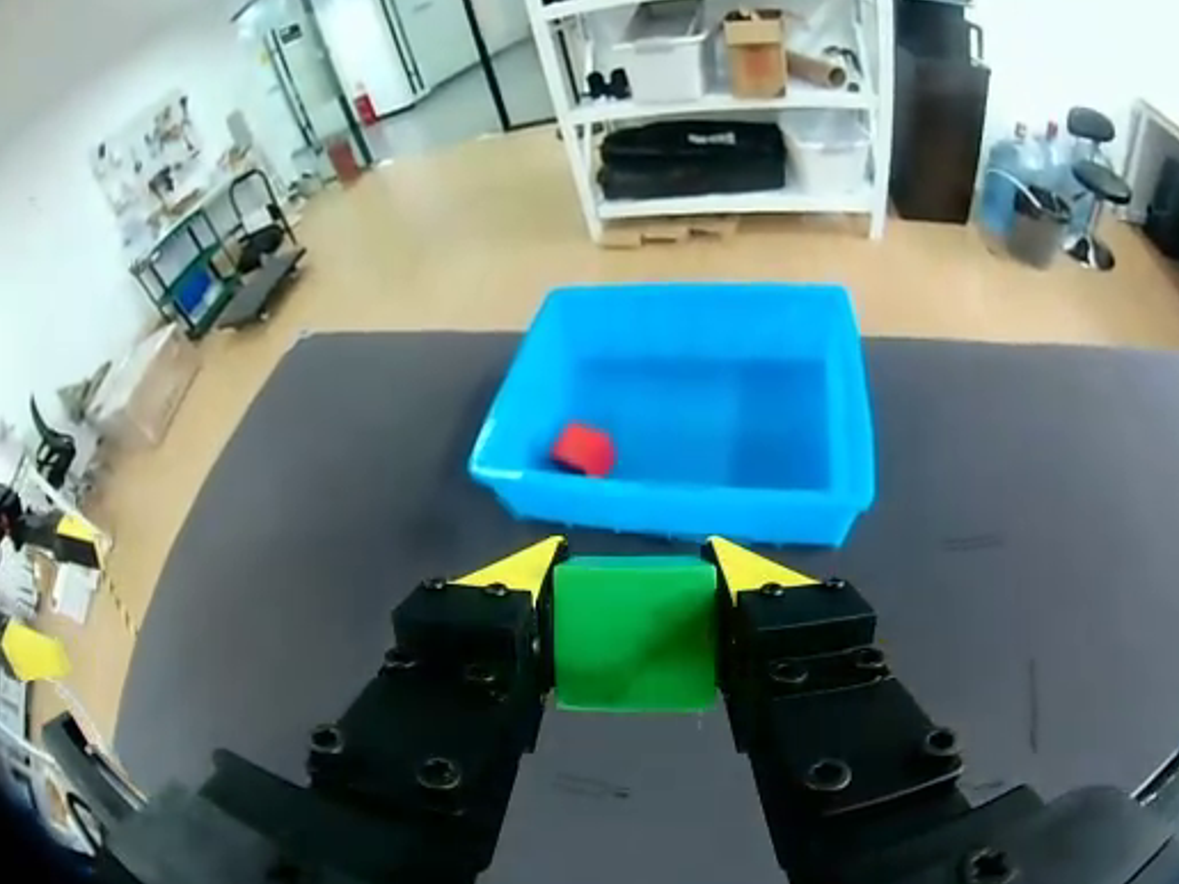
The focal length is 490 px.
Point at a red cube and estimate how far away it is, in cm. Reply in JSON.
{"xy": [584, 447], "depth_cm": 31.7}
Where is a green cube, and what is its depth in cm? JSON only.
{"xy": [632, 635], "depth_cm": 8.7}
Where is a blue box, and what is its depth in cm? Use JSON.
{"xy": [671, 507], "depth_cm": 25.5}
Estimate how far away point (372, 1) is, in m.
2.48
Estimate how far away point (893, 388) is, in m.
0.34
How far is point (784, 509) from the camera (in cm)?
23.6
